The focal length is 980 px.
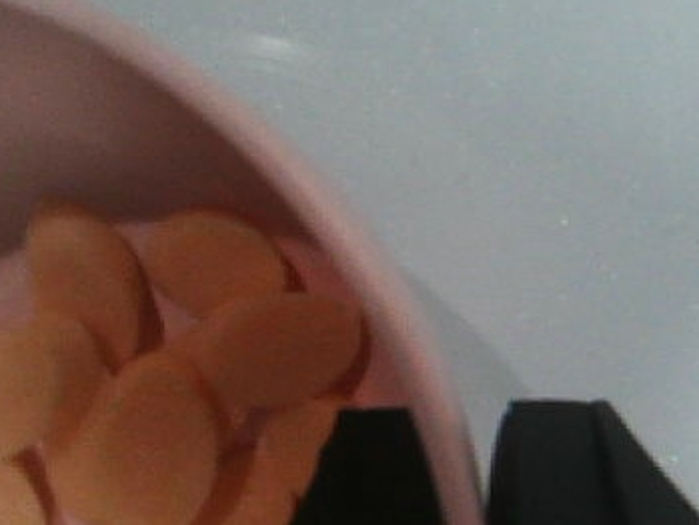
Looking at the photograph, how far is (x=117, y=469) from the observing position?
0.500 ft

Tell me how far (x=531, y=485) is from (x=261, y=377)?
6.1 centimetres

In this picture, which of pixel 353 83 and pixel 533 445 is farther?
pixel 353 83

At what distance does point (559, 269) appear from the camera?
0.15 meters

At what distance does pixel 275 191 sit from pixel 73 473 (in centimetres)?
5.3

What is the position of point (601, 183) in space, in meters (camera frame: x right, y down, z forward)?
(0.039, -0.012, 0.149)

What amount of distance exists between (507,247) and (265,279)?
3.8 cm

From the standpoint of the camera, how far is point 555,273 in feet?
0.50

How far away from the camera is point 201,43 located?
15.8 centimetres

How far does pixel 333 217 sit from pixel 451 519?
7.1 cm

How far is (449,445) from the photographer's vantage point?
0.10m

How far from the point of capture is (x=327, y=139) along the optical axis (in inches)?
6.19

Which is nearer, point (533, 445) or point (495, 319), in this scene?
point (533, 445)

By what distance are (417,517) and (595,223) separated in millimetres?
72

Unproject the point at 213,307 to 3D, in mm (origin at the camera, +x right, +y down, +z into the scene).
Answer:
(-20, 7, 150)

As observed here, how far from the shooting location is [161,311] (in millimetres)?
153

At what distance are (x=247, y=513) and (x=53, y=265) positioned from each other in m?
0.05

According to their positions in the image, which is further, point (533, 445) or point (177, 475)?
point (177, 475)

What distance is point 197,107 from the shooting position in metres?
0.13

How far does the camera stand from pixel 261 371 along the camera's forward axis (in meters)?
0.15

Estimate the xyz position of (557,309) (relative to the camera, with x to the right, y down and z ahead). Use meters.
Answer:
(0.033, 0.007, 0.154)
